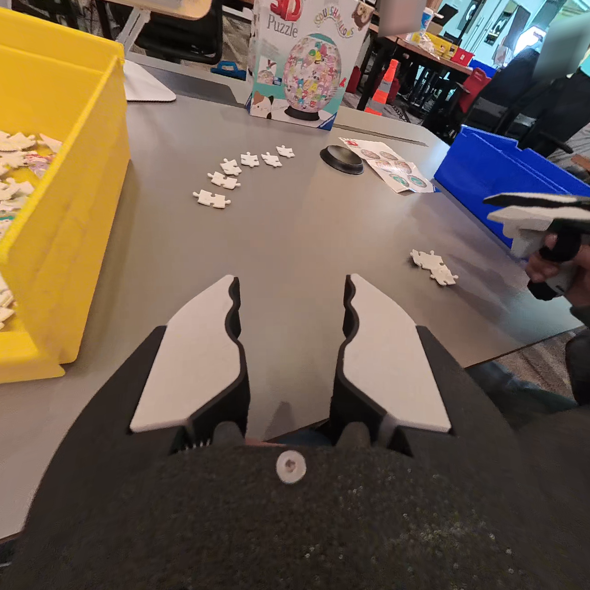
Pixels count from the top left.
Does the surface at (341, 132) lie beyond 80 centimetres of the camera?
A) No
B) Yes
A
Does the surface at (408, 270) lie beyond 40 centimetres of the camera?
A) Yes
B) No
B
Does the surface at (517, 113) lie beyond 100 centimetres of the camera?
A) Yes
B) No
A
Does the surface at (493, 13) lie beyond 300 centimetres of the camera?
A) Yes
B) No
A
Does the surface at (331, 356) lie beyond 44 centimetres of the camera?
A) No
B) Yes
A
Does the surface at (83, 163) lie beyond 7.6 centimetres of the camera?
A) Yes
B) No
A
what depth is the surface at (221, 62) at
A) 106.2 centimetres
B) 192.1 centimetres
B
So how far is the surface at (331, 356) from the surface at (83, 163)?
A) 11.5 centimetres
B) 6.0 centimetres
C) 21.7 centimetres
C
